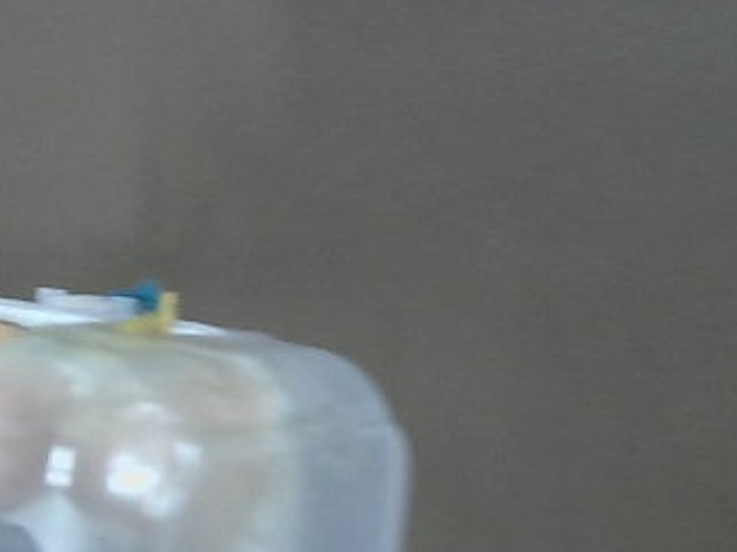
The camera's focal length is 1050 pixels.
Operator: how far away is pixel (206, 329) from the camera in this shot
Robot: Pixel (206, 329) sits about 25.8cm away.
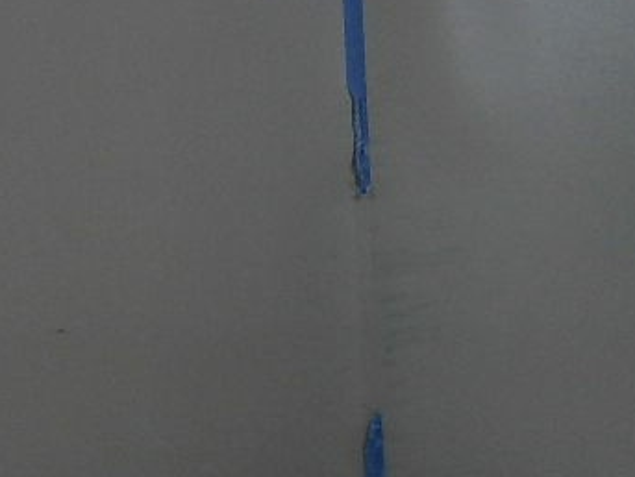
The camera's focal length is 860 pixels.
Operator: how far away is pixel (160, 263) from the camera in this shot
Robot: Pixel (160, 263) sits about 40.6cm away.
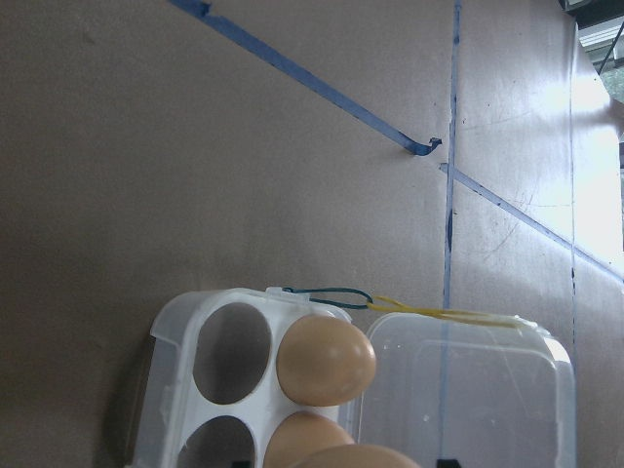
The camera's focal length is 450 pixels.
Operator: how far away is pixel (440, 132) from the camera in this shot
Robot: Pixel (440, 132) sits about 40.1cm away.
